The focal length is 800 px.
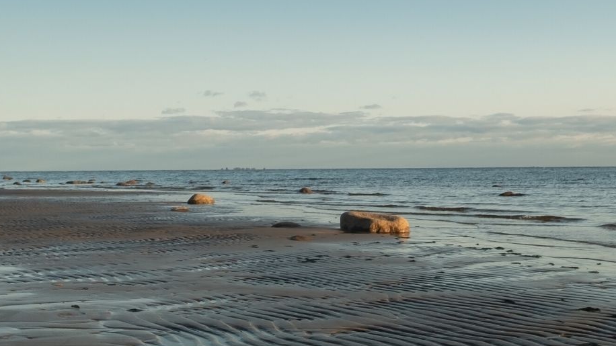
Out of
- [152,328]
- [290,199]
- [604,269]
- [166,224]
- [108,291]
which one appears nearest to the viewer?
[152,328]

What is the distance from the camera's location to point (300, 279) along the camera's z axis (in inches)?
335

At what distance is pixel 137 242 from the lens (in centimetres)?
1283

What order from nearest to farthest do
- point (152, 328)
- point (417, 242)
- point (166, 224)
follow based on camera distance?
point (152, 328)
point (417, 242)
point (166, 224)

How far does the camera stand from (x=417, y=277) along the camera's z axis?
8.90 metres

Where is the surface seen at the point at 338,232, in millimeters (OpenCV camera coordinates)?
(546, 1126, 15014)

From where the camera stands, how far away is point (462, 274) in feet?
30.2

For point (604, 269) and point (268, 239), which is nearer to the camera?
point (604, 269)

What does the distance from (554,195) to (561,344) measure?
35207 millimetres

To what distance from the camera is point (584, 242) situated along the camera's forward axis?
14.9 m

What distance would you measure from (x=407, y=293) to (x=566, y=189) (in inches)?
1640

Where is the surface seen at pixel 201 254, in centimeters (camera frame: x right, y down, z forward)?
(-148, 114, 1097)

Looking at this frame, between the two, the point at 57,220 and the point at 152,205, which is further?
the point at 152,205

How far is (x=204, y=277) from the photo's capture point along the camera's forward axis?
8.54 metres

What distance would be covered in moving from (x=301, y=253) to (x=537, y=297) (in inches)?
170

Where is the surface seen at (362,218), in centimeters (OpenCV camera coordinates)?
(99, 87, 1517)

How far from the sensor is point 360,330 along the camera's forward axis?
230 inches

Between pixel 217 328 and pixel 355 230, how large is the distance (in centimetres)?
953

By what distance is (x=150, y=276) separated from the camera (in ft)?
27.9

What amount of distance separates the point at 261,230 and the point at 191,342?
1020 centimetres

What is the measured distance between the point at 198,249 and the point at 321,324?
597 cm

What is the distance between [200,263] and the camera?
9.95m

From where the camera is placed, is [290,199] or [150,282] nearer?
[150,282]
